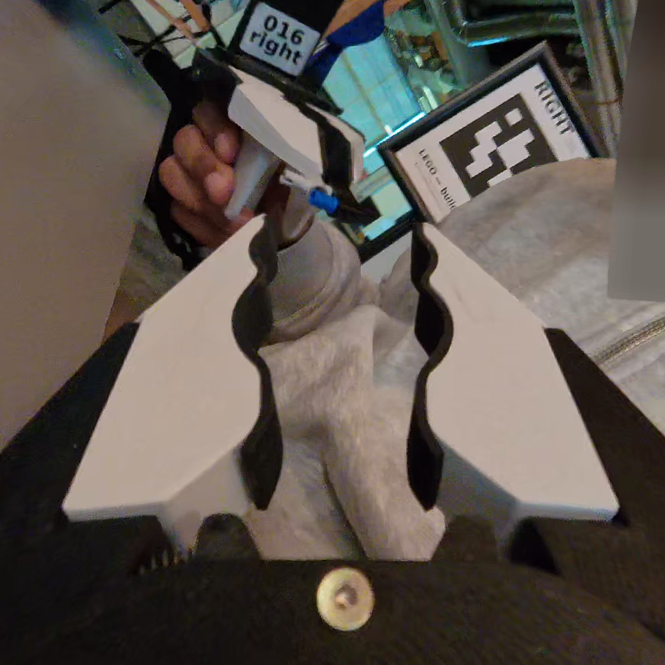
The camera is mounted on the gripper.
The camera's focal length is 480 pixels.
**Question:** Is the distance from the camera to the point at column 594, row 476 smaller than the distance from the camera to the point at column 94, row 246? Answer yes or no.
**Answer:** Yes.

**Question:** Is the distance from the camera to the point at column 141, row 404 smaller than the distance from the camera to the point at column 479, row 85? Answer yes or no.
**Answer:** Yes.

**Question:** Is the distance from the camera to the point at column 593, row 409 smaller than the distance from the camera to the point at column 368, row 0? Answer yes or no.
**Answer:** Yes.

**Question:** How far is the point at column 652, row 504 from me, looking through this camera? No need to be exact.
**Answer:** Depth: 6 cm.

